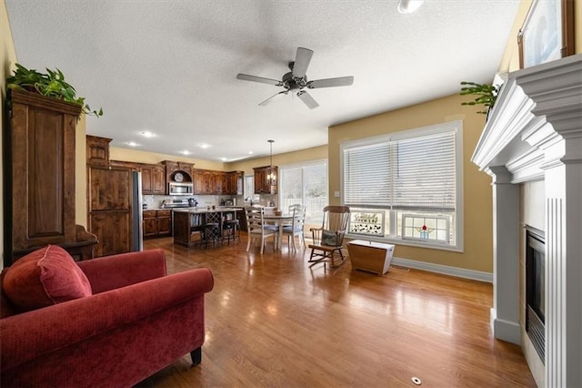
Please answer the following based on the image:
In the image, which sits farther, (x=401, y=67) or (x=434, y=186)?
(x=434, y=186)

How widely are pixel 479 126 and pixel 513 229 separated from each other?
1.98 m

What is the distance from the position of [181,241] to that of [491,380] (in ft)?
19.0

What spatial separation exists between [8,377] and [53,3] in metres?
2.35

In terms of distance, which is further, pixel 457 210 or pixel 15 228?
pixel 457 210

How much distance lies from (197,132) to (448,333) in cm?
524

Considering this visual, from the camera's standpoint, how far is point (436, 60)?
7.88 feet

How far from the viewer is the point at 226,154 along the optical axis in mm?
7477

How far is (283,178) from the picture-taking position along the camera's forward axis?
294 inches

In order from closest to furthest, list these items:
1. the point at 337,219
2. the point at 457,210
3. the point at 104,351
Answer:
the point at 104,351
the point at 457,210
the point at 337,219

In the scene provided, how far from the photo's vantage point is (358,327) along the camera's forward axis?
2.03 meters

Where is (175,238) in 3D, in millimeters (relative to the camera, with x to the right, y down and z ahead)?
(-2974, 1140, 5793)

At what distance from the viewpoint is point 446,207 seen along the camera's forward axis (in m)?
3.39

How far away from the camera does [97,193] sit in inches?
125

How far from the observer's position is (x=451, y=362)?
1607 mm

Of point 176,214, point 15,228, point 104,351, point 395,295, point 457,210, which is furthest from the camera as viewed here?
point 176,214

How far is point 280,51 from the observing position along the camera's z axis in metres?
2.23

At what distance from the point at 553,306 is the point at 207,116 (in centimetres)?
439

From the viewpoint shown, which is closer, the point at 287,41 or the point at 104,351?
the point at 104,351

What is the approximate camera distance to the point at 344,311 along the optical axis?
2.30m

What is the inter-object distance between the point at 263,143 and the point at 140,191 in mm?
3084

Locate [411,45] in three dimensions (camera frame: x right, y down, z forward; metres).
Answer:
(1.15, -1.42, 2.14)

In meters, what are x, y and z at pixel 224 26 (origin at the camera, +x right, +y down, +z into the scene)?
(-0.57, -1.42, 1.91)
